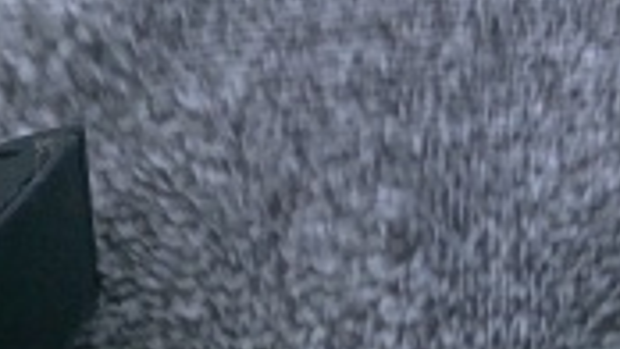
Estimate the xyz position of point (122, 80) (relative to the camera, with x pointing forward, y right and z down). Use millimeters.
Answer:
(107, -26, -13)

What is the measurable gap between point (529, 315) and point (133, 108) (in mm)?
56

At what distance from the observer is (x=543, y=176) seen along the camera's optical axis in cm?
9.6

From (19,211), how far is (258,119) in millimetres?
35

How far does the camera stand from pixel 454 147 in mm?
98

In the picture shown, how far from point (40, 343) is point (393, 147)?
47 millimetres

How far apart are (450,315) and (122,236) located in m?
0.041

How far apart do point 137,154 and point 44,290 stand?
0.025 meters

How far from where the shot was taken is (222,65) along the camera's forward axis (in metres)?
0.102

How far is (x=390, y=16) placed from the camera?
10.5cm

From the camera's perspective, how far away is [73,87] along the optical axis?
108 millimetres

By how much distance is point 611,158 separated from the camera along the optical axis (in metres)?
0.097

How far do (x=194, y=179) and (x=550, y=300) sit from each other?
0.046 meters

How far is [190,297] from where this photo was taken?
0.093 metres

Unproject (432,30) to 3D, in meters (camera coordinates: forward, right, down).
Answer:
(0.104, 0.017, -0.020)

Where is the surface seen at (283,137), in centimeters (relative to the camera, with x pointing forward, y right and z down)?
(9.9, -0.3, -0.5)

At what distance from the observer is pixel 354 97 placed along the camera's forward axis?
0.331ft

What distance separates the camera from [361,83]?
0.101 metres
